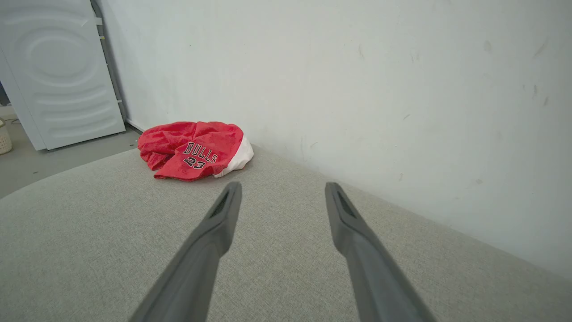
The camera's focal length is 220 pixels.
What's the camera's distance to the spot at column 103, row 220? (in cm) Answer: about 29.3 cm
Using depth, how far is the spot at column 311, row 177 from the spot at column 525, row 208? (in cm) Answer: about 36.5 cm
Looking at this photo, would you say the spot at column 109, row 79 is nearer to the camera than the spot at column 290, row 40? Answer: no
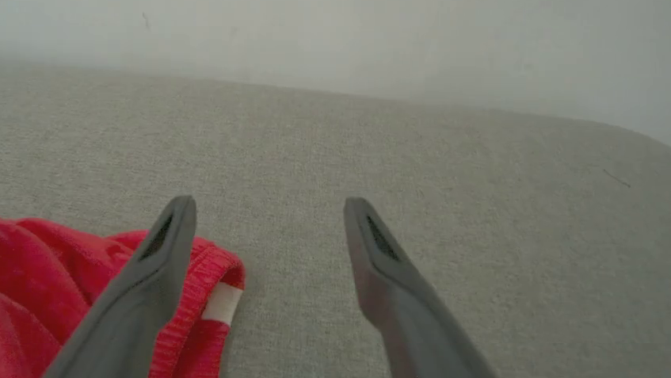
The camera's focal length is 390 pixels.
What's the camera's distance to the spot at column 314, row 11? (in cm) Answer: about 41.3 cm
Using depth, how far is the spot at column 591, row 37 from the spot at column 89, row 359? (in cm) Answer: about 50.6 cm
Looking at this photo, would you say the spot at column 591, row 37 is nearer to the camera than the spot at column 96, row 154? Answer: no
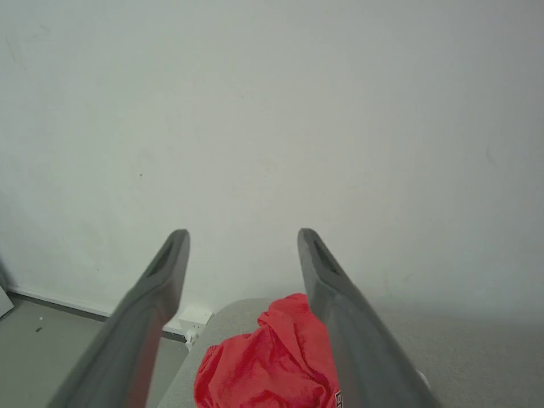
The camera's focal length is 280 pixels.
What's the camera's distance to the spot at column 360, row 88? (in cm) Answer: about 41.7 cm
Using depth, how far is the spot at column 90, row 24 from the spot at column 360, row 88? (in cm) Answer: about 49.4 cm
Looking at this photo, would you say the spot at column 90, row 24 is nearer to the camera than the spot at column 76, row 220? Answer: yes
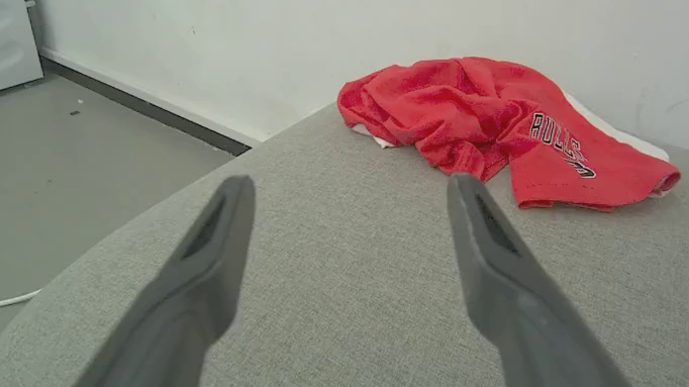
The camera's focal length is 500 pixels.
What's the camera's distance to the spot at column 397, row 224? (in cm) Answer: about 33.8 cm
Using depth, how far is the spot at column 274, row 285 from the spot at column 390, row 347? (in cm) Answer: about 8.0 cm
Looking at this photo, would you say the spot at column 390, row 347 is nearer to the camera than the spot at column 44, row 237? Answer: yes
